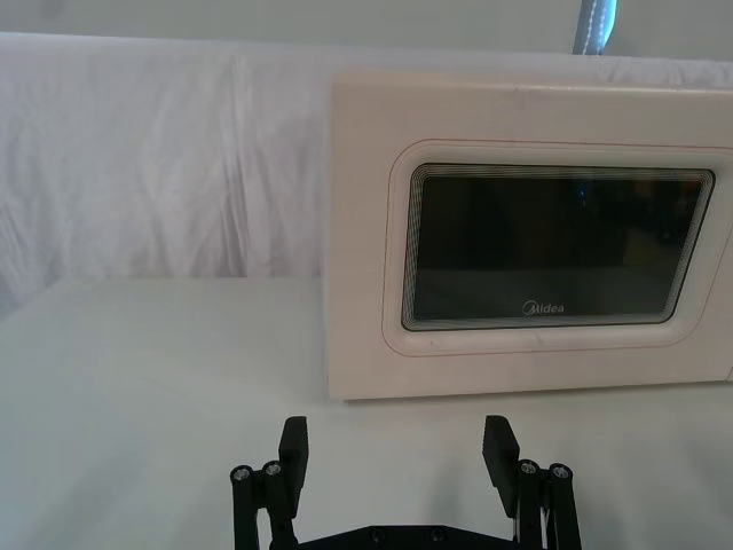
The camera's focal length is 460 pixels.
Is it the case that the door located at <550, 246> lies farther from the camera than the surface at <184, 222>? No.
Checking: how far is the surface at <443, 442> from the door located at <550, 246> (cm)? About 16.6 cm.
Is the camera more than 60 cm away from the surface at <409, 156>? No.
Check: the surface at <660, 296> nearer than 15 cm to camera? No.
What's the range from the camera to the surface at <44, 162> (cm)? About 60.9 cm.
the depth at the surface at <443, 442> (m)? About 0.339 m.
